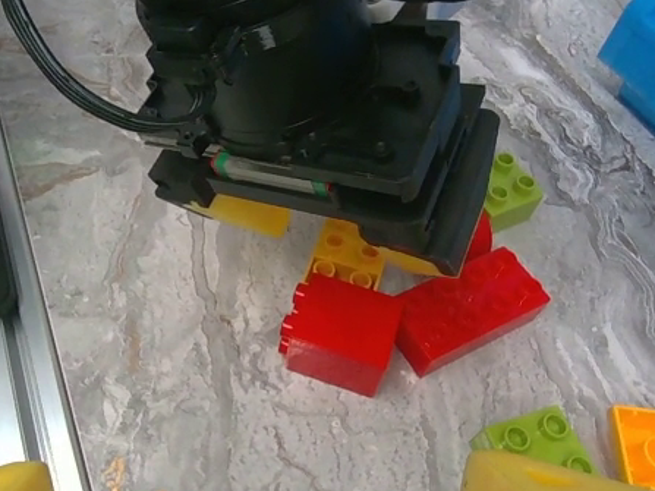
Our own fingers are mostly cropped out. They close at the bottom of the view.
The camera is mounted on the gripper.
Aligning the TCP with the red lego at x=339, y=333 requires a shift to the right.
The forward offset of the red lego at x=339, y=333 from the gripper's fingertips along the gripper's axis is 119 mm.
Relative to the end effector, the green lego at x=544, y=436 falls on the right.
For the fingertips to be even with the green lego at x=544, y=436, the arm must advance 93 mm.
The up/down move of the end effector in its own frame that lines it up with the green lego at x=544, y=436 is 74 mm down.
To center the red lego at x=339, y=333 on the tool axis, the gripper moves 33 mm right and 45 mm down.
